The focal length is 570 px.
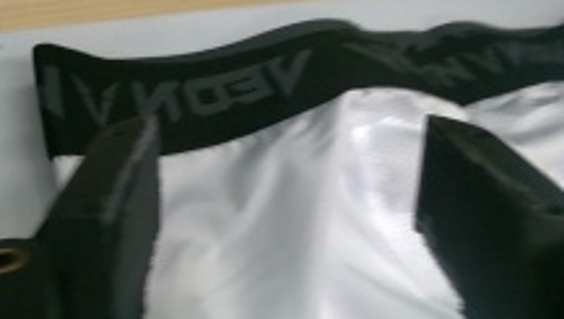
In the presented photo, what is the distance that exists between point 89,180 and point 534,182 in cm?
6.1

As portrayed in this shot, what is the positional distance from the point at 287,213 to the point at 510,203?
0.424 feet

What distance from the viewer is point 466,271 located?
88 mm

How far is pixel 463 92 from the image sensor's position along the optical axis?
27.2cm

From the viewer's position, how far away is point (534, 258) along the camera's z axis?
73 mm

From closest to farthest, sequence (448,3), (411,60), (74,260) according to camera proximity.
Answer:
(74,260) < (411,60) < (448,3)

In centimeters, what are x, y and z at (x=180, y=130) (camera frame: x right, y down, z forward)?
(-3.5, -1.0, 19.3)

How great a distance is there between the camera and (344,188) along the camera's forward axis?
0.218 m

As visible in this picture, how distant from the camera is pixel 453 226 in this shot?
0.299ft

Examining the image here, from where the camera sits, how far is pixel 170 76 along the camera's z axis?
198 mm

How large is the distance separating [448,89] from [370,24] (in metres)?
0.048

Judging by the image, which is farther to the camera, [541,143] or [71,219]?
[541,143]

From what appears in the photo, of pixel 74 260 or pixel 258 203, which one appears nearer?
pixel 74 260

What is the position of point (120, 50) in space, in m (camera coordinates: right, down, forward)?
(-0.060, -0.040, 0.203)

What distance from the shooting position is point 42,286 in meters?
0.060

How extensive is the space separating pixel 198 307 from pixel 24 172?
2.64 inches

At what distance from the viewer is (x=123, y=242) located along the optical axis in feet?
0.244

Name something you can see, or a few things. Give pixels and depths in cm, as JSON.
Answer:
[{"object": "white cloth", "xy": [302, 268], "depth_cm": 19.4}]
